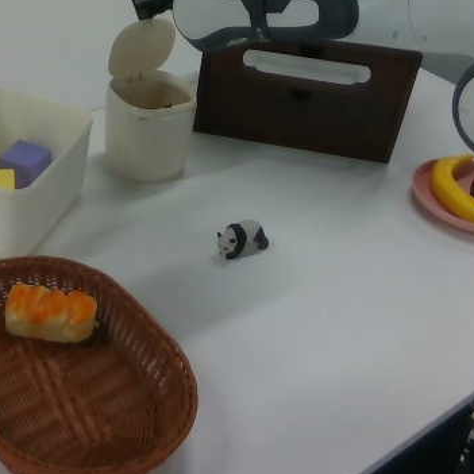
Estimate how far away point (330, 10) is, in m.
0.818
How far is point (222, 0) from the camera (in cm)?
91.5
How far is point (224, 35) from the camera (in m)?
0.933
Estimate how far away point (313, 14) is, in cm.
83.2
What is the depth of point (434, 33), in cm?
76.9
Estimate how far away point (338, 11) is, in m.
0.814
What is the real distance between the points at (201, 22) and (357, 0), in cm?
19.5
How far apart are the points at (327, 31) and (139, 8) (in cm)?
39.9
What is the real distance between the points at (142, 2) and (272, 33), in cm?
32.8
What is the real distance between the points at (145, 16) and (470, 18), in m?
0.604
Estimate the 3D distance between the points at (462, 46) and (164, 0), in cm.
51.0
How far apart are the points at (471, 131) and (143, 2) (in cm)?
59.5
